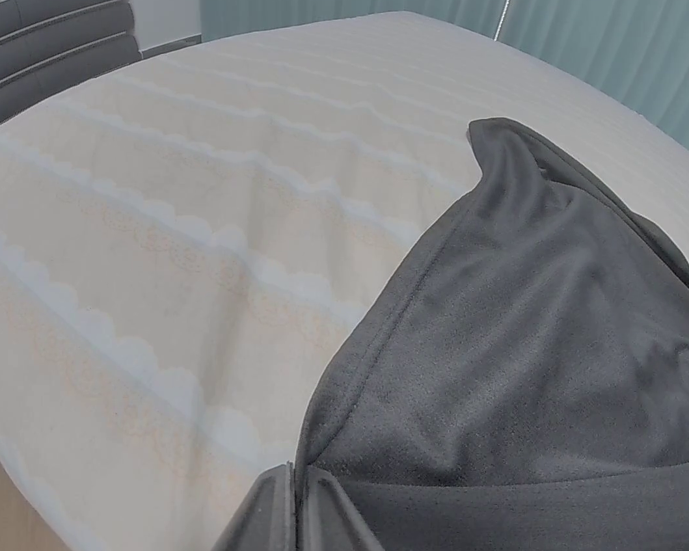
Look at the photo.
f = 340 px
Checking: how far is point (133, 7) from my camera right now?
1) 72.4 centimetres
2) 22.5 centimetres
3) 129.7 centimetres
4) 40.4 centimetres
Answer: 3
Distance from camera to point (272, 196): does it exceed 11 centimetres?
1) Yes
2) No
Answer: 1
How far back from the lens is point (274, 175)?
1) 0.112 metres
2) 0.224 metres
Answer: 2
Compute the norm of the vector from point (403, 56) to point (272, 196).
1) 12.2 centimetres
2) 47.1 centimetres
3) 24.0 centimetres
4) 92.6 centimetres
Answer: 2
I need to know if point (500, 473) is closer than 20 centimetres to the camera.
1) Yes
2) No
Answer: 1
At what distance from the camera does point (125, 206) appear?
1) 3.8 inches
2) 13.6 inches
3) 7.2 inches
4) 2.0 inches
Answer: 3
